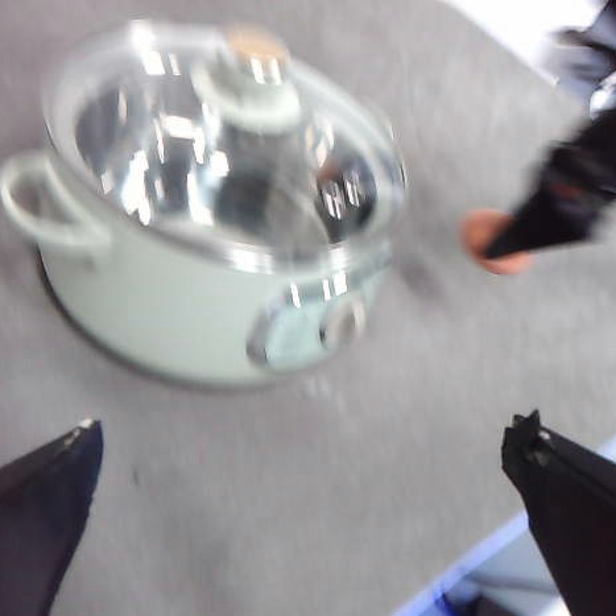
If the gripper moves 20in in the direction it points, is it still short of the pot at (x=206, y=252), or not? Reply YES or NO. NO
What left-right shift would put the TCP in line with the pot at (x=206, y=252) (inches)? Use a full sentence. Measured sideways from the fingers, the position of the pot at (x=206, y=252) is 2.1in to the left.
